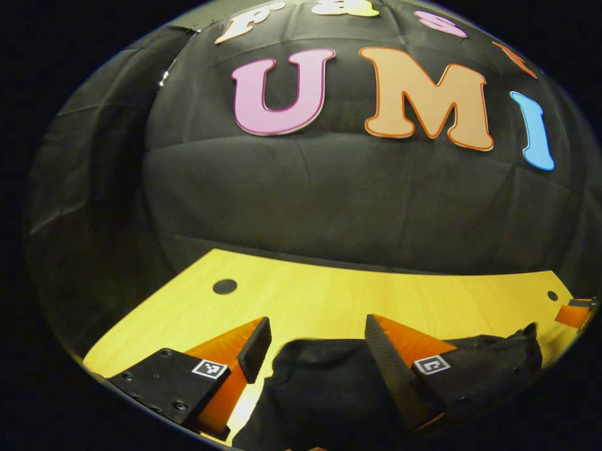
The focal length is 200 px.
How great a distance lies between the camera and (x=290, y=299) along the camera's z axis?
0.321 m

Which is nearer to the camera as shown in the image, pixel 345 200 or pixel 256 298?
pixel 256 298

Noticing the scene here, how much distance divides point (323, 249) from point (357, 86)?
437 millimetres

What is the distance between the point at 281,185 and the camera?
44.4cm

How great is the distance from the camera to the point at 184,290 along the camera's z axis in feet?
1.076

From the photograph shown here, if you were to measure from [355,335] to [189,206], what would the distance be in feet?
1.917

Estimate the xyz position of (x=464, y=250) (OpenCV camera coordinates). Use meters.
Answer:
(0.381, 0.066, 0.348)

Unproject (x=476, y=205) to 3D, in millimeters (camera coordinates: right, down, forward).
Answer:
(379, -51, 306)

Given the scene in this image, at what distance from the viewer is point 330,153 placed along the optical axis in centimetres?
38.5

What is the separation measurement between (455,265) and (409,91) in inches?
18.54

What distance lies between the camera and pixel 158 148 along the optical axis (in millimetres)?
529

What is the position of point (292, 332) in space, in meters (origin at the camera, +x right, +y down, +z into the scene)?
(-0.015, 0.176, 0.251)

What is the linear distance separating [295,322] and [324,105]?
0.471 m

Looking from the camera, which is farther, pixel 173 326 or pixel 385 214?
pixel 385 214

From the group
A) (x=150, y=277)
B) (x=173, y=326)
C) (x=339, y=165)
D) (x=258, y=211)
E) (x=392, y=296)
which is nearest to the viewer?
(x=173, y=326)

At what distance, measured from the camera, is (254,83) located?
385 mm

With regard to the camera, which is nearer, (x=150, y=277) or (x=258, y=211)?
(x=258, y=211)

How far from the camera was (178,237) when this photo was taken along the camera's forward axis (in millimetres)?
624

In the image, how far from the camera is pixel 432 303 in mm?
269

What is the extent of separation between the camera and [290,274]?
0.397m

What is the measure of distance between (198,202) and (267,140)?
0.293 m

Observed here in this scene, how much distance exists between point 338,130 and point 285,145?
0.401 feet

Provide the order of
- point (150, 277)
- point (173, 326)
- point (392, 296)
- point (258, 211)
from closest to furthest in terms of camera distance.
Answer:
point (173, 326) → point (392, 296) → point (258, 211) → point (150, 277)
